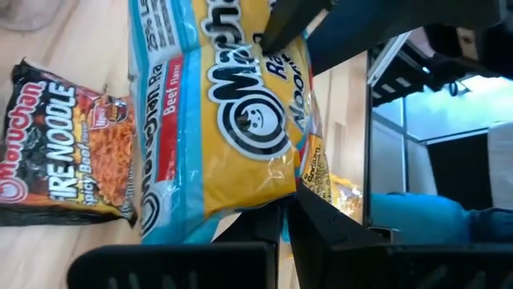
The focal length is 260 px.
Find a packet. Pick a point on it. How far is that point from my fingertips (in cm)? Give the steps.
Where the fingertips would meet: pixel (282, 192), depth: about 11.0 cm
Packet: pixel (66, 171), depth: about 21.4 cm
Ahead = object depth - fingertip depth = 21.4 - 11.0 = 10.4 cm
Right of the fingertips: about -17.0 cm
Down from the fingertips: about 0.1 cm
Straight-line distance = sqrt(ahead^2 + right^2 + down^2) = sqrt(10.4^2 + (-17.0)^2 + 0.1^2) = 19.9 cm
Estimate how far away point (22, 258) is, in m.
0.22
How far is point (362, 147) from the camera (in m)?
0.51
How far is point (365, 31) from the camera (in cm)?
11.2
